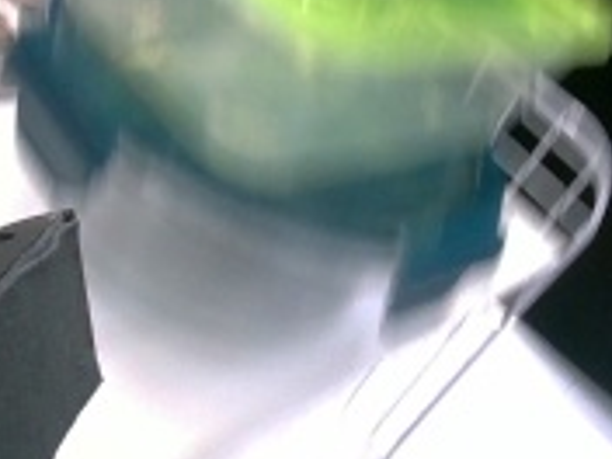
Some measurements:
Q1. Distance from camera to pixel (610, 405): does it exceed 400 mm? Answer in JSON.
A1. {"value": true}

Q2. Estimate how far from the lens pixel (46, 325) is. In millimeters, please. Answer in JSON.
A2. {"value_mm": 94}

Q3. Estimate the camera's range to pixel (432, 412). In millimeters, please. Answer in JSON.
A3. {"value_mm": 552}

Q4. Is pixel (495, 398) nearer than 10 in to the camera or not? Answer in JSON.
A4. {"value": false}

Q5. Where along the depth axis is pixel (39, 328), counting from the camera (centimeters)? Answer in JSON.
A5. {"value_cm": 9.2}

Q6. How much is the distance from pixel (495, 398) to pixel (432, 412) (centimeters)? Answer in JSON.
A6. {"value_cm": 7.2}

